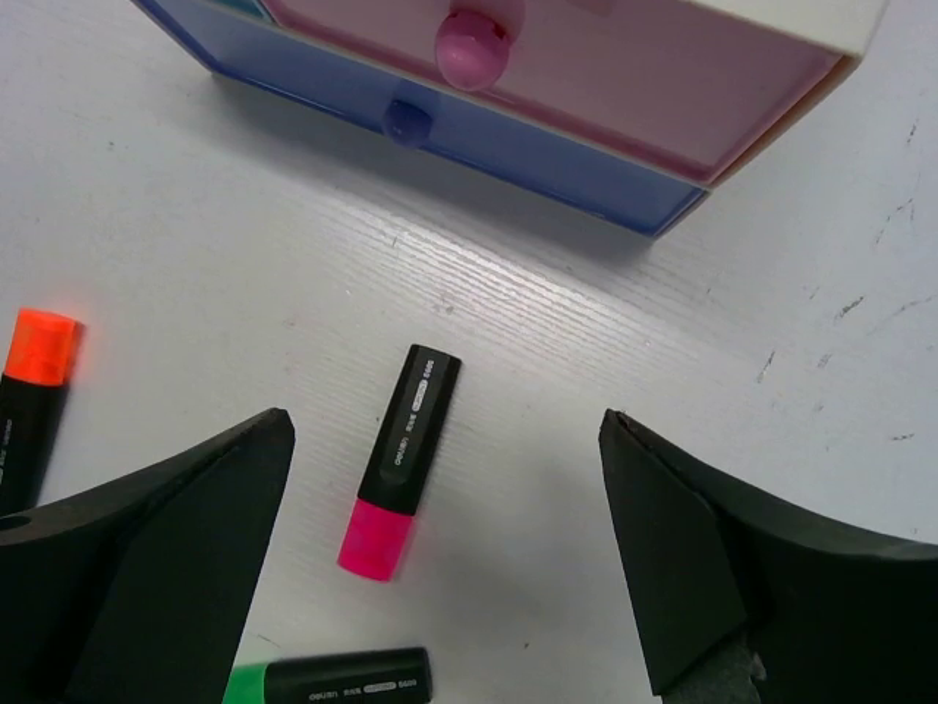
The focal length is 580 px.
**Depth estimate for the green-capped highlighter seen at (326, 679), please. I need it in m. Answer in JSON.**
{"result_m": 0.254}

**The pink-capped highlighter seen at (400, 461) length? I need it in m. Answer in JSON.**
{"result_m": 0.105}

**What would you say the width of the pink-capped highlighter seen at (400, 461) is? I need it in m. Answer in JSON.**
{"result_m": 0.027}

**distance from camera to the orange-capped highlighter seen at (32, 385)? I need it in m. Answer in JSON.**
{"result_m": 0.267}

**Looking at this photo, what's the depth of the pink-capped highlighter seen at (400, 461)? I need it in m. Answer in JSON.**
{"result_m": 0.251}

